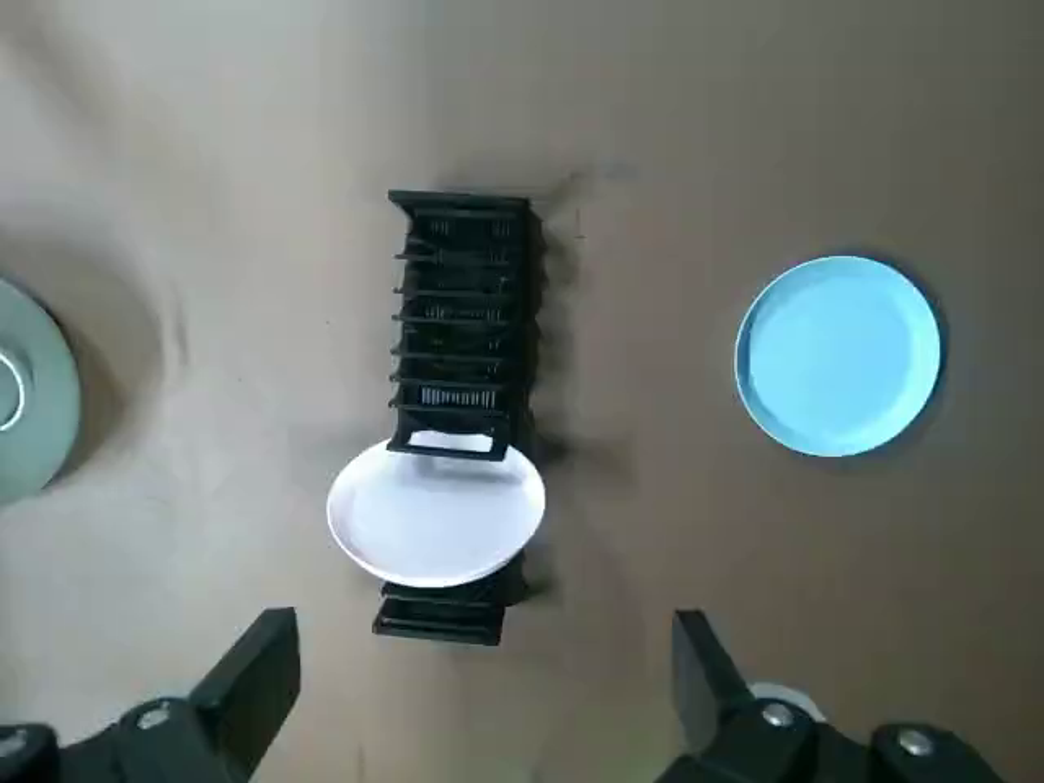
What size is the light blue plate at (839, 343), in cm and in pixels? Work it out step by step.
Actual size: about 18.3 cm
Edge pixels: (736, 356), (940, 356)
Size in pixels = 940 - 736 = 204 px
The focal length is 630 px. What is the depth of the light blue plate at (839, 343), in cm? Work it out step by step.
Depth = focal length * actual size / size in pixels = 630 * 18.3 / 204 = 56.5 cm
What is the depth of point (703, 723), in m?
0.11
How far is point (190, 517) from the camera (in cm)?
65.6
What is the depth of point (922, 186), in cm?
56.6
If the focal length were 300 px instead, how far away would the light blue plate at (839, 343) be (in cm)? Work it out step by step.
Depth = focal length * actual size / size in pixels = 300 * 18.3 / 204 = 26.9 cm
